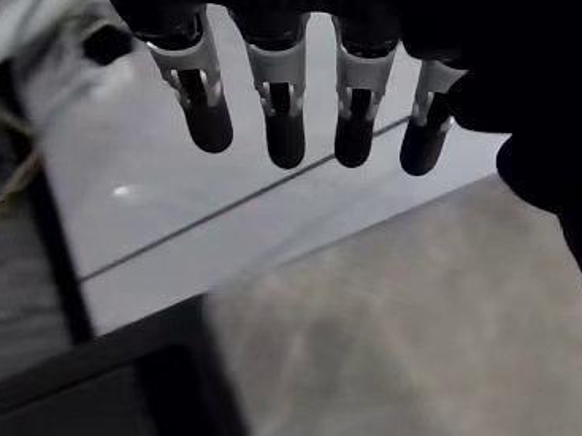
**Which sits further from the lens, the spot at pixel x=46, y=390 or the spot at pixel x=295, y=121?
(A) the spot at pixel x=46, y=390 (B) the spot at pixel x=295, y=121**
A

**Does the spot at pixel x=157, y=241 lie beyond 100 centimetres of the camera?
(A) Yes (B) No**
B

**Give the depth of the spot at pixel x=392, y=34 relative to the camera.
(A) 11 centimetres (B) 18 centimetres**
A

